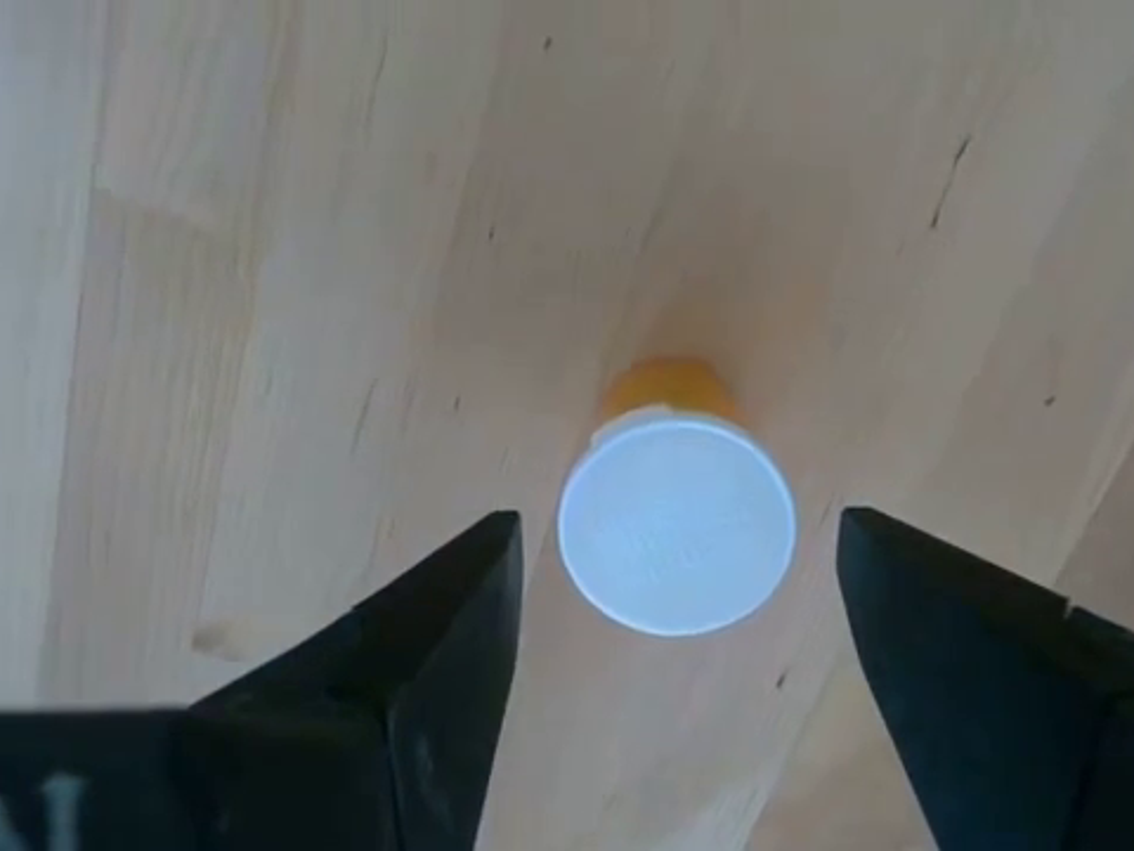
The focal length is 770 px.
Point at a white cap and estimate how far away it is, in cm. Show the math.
Position in the image: (679, 511)
Edges: (565, 486), (789, 561)
Span in the image = sqrt((789 - 565)**2 + (561 - 486)**2) = 236 px
Actual span ~ 4.5 cm
Distance from the camera = focal length * actual span / span in the image = 770 * 4.5 / 236 = 14.7 cm
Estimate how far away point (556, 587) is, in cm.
22.3
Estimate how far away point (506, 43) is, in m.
0.182
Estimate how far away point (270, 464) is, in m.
0.216
